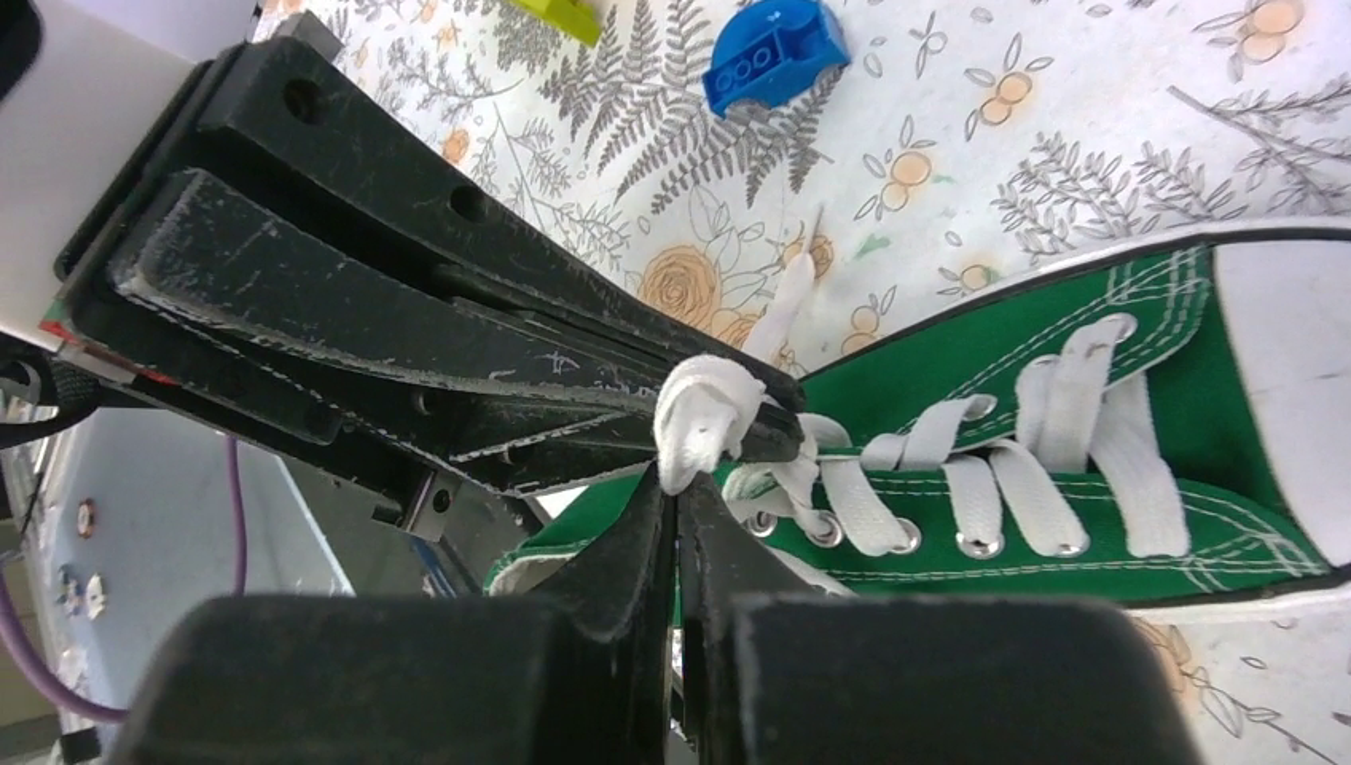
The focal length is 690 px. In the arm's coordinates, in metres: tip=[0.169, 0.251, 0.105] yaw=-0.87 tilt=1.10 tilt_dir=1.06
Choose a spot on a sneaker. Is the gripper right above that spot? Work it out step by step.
Sneaker: at (1085, 442)
Spot straight below the gripper: (852, 472)
Gap right in the image ≈ 0.073 m
Gap up in the image ≈ 0.006 m
Image right, in the arm's axes = (cos(yaw), sin(yaw)) = (cos(-0.87), sin(-0.87)) = (0.645, -0.764)
Image up, in the arm's axes = (-sin(yaw), cos(yaw)) = (0.764, 0.645)
Move = gap right × image right + gap up × image up = 0.073 × (0.645, -0.764) + 0.006 × (0.764, 0.645) = (0.052, -0.052) m
New position = tip + move = (0.169, 0.251) + (0.052, -0.052) = (0.221, 0.199) m
Distance to move = √(0.052² + (-0.052)²) = 0.074 m
Lined up (within 0.02 m)? 0.074 ≥ 0.02, so no
